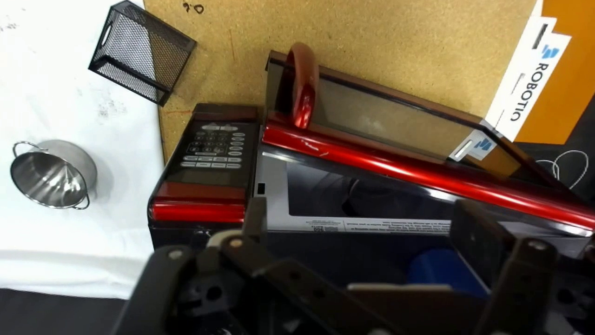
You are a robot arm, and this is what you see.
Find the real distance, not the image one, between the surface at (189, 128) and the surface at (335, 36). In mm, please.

264 millimeters

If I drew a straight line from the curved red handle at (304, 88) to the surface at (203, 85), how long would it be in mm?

311 millimeters

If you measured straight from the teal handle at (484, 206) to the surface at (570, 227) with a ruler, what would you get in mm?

I don't see a teal handle.

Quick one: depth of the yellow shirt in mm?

I can't find the yellow shirt in this picture.

